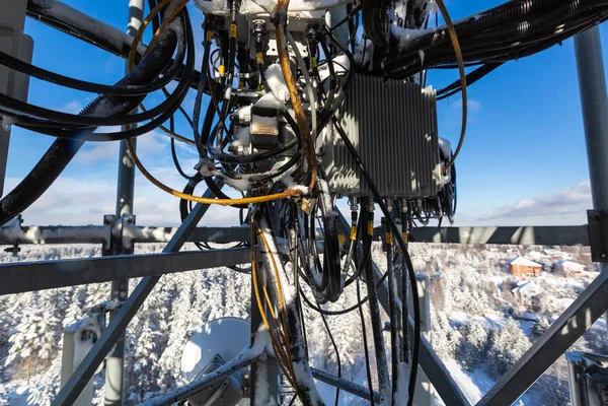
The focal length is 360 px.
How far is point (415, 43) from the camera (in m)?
1.212
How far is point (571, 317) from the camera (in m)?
1.041
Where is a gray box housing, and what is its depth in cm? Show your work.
Position in the image: (385, 140)
Opposite edges: (370, 195), (396, 80)
Size in pixels = √((396 − 370)² + (195 − 80)²) = 118 px
Physical size ≈ 39.0 cm
Distance from the camera = focal length × physical size / size in pixels = 360 × 39.0 / 118 = 119.0 cm
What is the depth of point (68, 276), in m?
0.784
